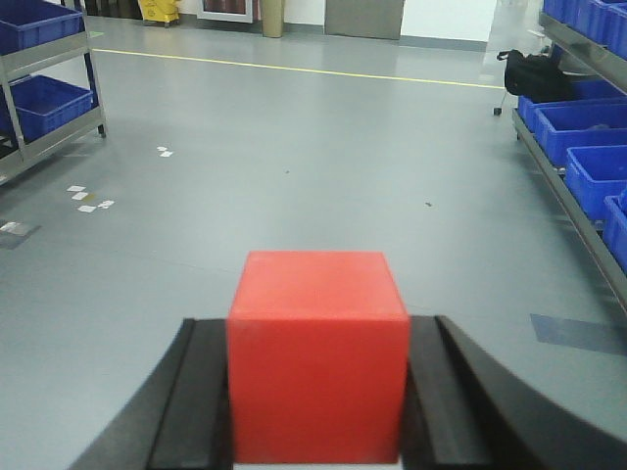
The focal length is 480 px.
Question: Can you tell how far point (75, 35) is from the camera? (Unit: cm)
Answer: Approx. 238.3cm

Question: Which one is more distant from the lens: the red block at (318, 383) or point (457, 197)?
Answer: Point (457, 197)

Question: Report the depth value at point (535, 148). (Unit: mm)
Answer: Approx. 2341mm

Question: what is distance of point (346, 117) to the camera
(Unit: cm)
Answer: Approx. 320.4cm

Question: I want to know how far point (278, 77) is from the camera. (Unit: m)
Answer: Approx. 3.940m

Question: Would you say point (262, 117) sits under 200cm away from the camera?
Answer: No

